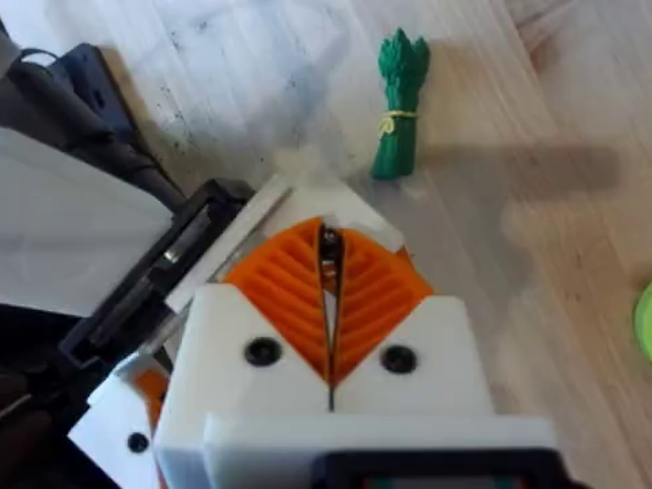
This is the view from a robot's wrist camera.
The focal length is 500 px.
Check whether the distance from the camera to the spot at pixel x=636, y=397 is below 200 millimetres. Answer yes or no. No
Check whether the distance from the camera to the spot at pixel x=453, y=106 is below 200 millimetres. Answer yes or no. No
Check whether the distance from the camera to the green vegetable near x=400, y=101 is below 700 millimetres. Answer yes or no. Yes
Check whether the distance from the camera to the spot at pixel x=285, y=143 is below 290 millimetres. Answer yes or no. No
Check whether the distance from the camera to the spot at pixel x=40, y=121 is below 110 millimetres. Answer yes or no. No
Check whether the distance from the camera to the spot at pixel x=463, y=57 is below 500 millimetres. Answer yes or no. Yes
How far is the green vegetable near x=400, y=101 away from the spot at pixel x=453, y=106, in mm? The green vegetable near x=400, y=101 and the spot at pixel x=453, y=106 sit about 42 millimetres from each other.
